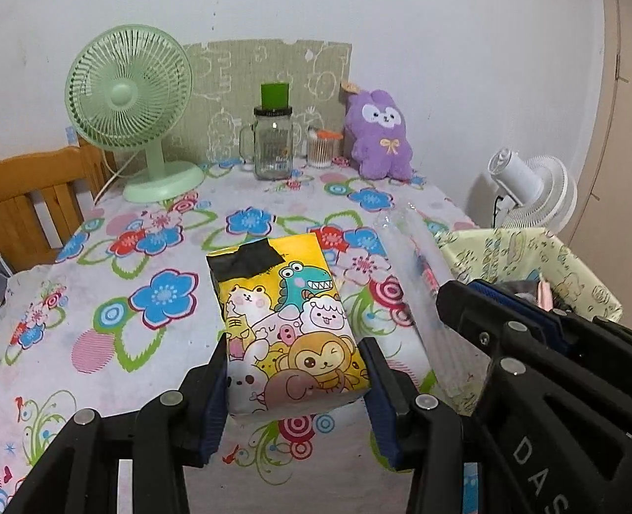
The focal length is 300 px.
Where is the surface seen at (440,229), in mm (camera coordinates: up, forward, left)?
(47, 474, -207)

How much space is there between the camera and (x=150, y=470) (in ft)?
0.15

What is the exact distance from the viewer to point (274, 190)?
54.3 cm

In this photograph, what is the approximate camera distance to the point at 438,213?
1.700 ft

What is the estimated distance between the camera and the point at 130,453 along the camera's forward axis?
0.192ft

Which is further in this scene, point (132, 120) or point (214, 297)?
point (132, 120)

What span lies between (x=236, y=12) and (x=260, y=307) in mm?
662

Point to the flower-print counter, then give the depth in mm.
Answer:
[135, 303], 301 mm

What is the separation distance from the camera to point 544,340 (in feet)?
0.25

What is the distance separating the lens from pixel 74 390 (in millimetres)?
200

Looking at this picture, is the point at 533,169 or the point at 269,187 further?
the point at 533,169

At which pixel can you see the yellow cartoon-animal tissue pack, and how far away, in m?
(288, 323), 0.107 m

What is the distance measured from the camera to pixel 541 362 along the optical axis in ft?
0.21

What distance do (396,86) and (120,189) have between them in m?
0.69

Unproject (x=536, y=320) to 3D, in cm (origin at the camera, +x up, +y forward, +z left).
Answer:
(-2.4, 9.4, -8.7)

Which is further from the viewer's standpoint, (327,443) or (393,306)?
(393,306)

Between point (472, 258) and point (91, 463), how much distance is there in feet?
1.08

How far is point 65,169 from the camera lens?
20.63 inches

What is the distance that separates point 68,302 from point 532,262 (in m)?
0.59
